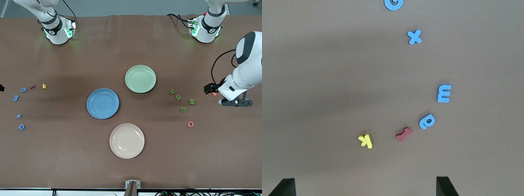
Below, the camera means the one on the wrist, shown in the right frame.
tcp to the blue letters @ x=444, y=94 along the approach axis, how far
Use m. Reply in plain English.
The forward distance from the fingertips along the tool axis to the blue letters @ x=444, y=94 is 0.318 m.
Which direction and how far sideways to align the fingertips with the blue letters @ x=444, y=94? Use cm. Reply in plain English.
The lateral offset of the blue letters @ x=444, y=94 from the gripper fingertips is 14.0 cm to the right.
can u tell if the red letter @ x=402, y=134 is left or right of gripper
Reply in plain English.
To reach the red letter @ x=402, y=134, the hand has to go right.
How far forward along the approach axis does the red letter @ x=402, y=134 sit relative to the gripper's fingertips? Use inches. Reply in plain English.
The forward distance from the fingertips along the tool axis to the red letter @ x=402, y=134 is 13.3 in.
